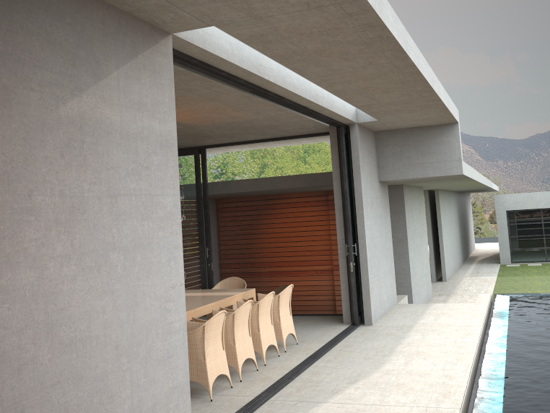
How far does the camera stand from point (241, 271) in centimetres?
1607

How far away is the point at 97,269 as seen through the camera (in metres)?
3.76

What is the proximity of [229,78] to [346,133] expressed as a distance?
15.0 feet

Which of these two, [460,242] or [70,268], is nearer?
[70,268]

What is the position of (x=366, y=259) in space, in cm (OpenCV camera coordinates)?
(147, 85, 1040)

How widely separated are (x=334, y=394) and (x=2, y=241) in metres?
4.42

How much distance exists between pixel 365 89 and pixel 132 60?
389 centimetres

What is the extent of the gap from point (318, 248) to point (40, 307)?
40.3 feet

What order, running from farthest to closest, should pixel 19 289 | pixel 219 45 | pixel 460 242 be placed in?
pixel 460 242 → pixel 219 45 → pixel 19 289

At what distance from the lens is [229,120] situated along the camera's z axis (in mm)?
9297

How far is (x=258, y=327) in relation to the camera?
8.02m

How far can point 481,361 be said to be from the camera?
7.66 metres

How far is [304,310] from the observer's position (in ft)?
50.9

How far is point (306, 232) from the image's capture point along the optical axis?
1546cm

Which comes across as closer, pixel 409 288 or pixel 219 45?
pixel 219 45

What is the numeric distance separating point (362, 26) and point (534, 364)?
4.62 m

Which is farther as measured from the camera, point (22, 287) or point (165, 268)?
point (165, 268)

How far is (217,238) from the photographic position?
1629 cm

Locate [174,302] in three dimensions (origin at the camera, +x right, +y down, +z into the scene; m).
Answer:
(-0.71, 0.68, 4.57)

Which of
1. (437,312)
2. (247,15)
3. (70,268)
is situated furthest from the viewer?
(437,312)

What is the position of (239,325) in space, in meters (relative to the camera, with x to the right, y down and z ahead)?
(-0.41, 1.36, 7.42)

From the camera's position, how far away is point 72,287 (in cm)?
355

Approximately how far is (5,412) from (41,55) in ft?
5.93
